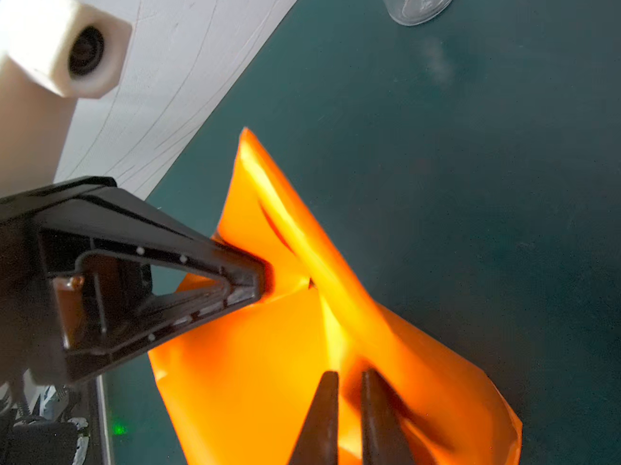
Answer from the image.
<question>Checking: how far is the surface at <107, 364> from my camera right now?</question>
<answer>Estimated at 14.2 cm.</answer>
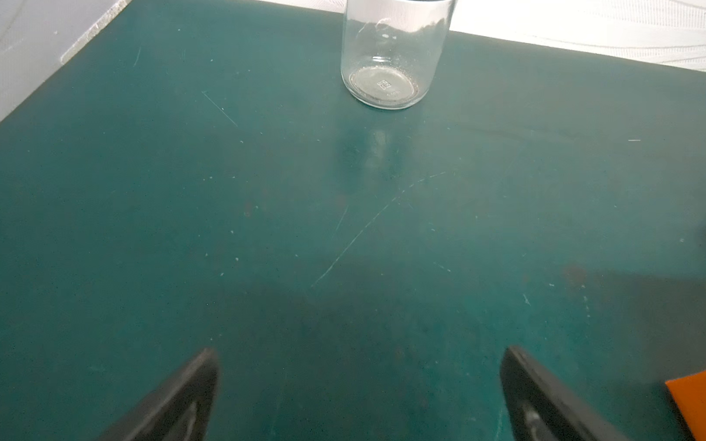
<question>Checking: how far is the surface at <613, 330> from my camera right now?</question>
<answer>Estimated at 17.5 cm.</answer>
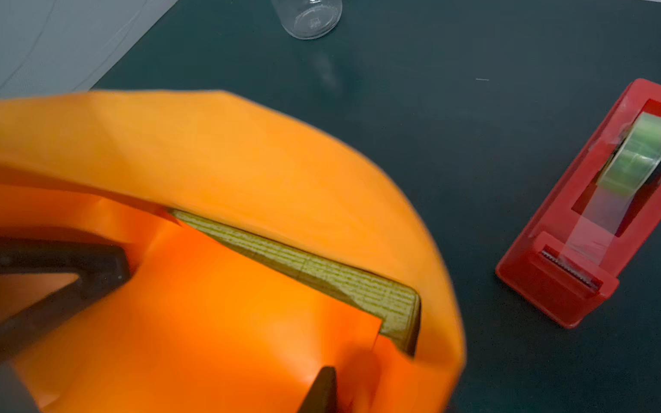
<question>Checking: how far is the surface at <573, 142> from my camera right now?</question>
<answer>Estimated at 23.0 cm.</answer>
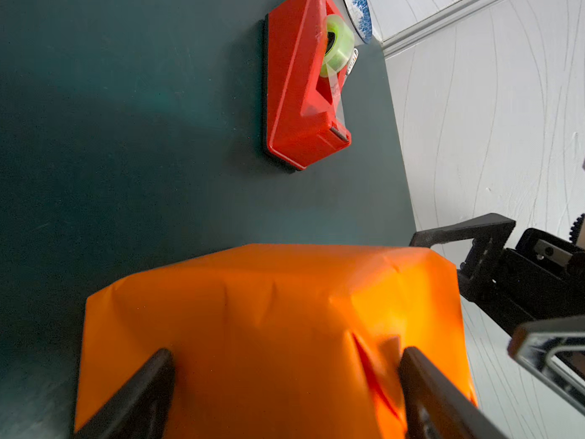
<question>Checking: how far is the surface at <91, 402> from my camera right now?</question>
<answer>Estimated at 12.0 cm.</answer>
